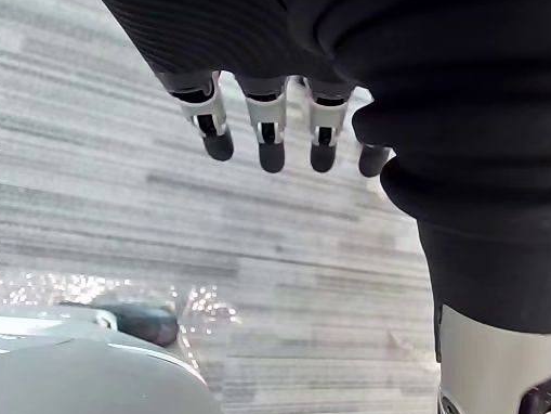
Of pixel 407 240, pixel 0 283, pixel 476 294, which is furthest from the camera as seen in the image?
pixel 407 240

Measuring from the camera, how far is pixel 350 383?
625 mm

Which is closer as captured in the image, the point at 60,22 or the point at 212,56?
the point at 212,56

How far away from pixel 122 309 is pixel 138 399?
16.49 inches

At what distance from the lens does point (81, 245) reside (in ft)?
1.796

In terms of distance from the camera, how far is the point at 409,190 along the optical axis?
0.061 meters

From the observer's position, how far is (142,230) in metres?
0.573

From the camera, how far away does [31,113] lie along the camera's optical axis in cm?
56.4

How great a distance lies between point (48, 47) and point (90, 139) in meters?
0.170

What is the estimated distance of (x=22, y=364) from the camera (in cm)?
17.4

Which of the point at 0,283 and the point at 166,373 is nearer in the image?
the point at 166,373

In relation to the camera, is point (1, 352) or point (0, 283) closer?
point (1, 352)

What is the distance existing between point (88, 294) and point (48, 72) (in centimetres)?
37.1

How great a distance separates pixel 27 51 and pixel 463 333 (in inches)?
28.93

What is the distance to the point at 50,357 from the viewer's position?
18.2 cm

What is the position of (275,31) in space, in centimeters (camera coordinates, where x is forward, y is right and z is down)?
(8.9, 0.0, -4.7)

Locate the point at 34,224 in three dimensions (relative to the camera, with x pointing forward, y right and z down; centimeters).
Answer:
(53.8, -36.8, 2.8)

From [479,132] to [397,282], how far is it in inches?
28.03

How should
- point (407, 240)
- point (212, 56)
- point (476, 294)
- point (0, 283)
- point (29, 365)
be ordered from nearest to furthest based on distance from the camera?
point (476, 294), point (212, 56), point (29, 365), point (0, 283), point (407, 240)

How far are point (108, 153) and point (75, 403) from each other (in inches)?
19.77

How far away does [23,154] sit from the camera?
1.809ft

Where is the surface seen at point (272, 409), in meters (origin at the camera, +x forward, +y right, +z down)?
(0.578, -0.004, 0.360)

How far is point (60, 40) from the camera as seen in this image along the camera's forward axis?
594mm
